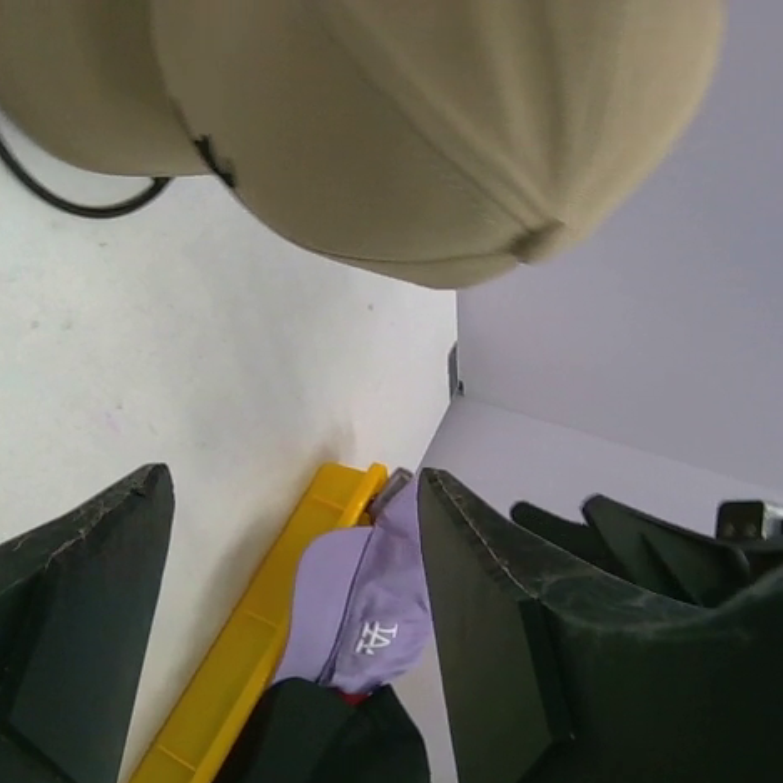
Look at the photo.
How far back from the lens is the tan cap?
around 16.6 cm
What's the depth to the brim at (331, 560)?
around 56.2 cm
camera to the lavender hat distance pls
around 56.9 cm
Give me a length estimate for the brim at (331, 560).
around 12.9 cm
